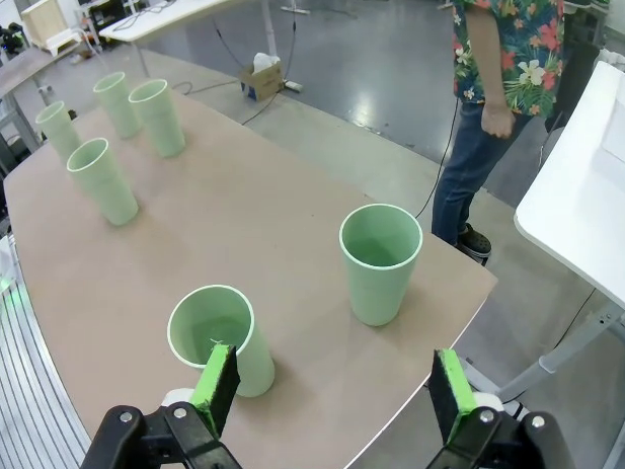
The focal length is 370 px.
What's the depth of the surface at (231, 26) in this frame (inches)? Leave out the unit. 149.2
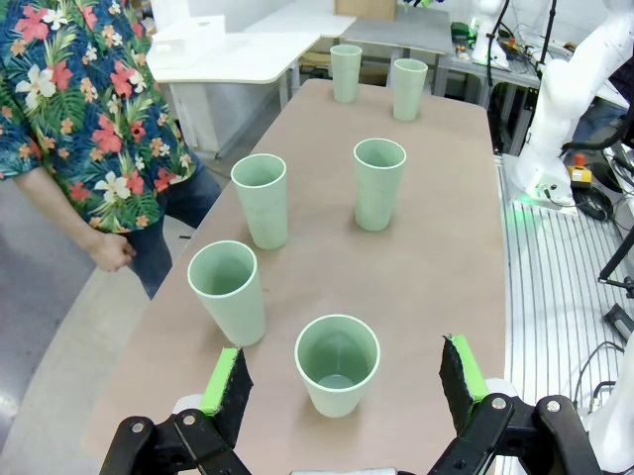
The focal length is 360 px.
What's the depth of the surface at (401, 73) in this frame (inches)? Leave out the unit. 33.3
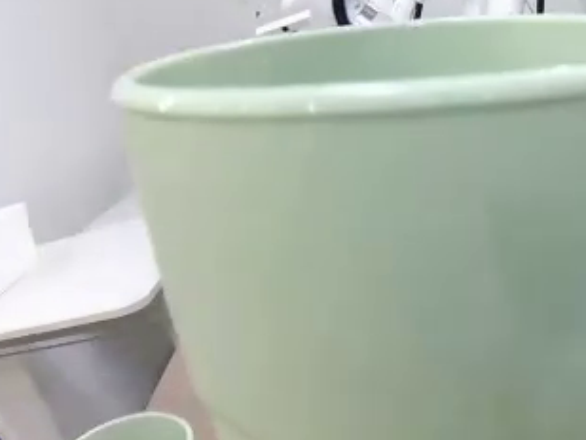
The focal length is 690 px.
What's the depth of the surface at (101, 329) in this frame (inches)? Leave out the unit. 46.0
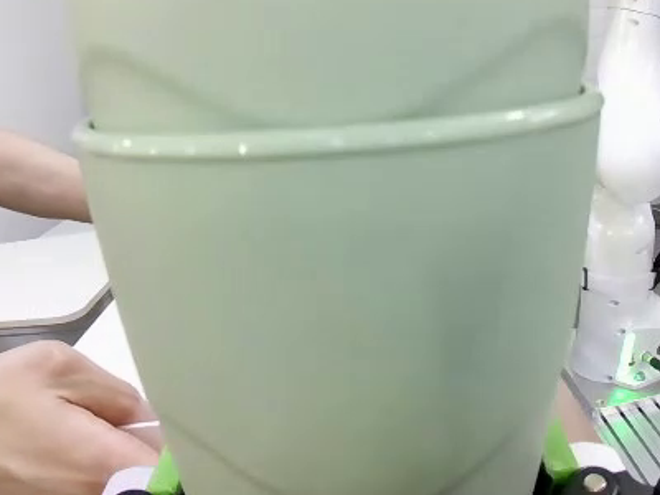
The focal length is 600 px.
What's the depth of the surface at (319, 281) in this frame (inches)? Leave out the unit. 2.6
